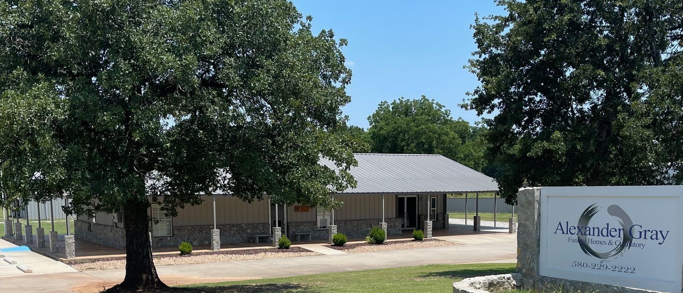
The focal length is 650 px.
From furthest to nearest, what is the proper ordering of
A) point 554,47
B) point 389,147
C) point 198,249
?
point 389,147 → point 198,249 → point 554,47

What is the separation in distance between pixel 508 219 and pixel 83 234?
94.8 feet

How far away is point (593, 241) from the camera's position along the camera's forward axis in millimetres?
10414

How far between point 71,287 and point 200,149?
6938 mm

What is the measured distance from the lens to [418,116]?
6969 cm

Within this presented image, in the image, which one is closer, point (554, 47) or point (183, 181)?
point (183, 181)

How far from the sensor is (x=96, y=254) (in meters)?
25.2

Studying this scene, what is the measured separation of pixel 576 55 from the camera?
16.9 metres

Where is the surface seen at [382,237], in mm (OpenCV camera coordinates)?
(1832, 4043, 28624)

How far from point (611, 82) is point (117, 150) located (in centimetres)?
1183

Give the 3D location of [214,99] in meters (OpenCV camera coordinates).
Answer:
(-2.47, -0.92, 12.75)

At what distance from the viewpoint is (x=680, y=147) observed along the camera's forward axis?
1452 cm

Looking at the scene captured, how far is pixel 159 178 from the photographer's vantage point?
14.5 metres

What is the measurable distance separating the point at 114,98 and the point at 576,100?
1154cm

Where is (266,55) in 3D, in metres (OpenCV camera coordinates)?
(-1.49, -1.81, 13.01)

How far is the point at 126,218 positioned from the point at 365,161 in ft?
73.3

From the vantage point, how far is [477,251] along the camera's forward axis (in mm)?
26081

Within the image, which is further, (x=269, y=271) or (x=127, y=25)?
(x=269, y=271)

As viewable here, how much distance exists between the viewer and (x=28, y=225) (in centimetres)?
2989

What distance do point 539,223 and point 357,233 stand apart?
70.1ft

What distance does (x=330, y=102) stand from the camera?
1388cm

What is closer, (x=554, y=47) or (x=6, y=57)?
(x=6, y=57)

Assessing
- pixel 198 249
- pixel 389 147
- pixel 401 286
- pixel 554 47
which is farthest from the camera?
pixel 389 147
